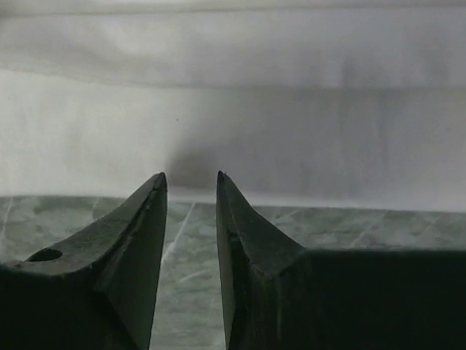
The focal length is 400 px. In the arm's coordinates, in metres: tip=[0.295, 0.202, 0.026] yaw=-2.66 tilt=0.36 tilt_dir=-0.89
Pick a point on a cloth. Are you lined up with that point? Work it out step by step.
Cloth: pixel (316, 47)
Spot straight below the gripper: (194, 165)
Gap right in the picture ≈ 0.043 m
Gap up in the picture ≈ 0.050 m
Picture right, in the arm's axes = (cos(yaw), sin(yaw)) = (cos(-2.66), sin(-2.66)) = (-0.886, -0.463)
Picture up, in the arm's axes = (-sin(yaw), cos(yaw)) = (0.463, -0.886)
Move = gap right × picture right + gap up × picture up = 0.043 × (-0.886, -0.463) + 0.050 × (0.463, -0.886) = (-0.015, -0.064) m
New position = tip + move = (0.295, 0.202) + (-0.015, -0.064) = (0.280, 0.138) m
Distance to move = √((-0.015)² + (-0.064)²) = 0.066 m
Lined up (within 0.02 m)? 0.066 ≥ 0.02, so no
